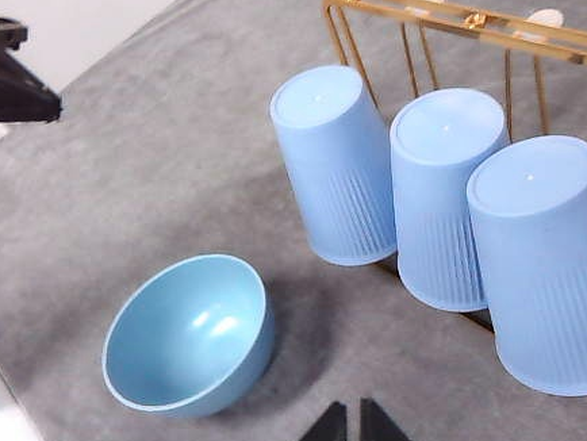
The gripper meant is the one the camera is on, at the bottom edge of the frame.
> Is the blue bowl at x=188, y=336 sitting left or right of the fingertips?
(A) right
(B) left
(B)
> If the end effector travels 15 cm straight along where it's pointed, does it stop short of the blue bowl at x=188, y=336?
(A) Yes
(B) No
(A)
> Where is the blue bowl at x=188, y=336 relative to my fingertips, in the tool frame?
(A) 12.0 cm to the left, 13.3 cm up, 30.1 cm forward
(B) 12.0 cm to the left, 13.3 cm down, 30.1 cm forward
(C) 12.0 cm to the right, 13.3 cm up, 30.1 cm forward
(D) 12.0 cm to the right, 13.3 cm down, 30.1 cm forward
(B)
